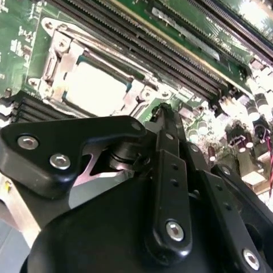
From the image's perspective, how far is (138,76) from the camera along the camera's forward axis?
0.17 metres

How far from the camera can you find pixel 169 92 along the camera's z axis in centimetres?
17.7

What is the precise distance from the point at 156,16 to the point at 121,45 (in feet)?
0.14

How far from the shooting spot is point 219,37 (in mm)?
140

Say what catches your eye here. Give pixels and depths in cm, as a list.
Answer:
- cpu (95, 86): 17.6 cm

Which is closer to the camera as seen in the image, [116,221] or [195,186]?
[116,221]

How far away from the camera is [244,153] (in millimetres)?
207

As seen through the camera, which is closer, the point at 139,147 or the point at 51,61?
the point at 139,147

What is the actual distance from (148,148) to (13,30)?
0.13 m

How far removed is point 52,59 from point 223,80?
126mm

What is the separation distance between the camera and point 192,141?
0.697ft

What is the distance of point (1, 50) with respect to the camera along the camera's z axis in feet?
0.58

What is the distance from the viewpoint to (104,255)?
0.190 ft

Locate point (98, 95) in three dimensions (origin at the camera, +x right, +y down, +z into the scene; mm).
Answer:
(-30, -32, 182)

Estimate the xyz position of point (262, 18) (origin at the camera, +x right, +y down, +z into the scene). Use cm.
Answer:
(7.4, -7.0, 12.7)

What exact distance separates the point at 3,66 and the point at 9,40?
0.088 feet

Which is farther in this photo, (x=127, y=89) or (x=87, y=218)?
(x=127, y=89)

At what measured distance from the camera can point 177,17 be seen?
0.14 meters
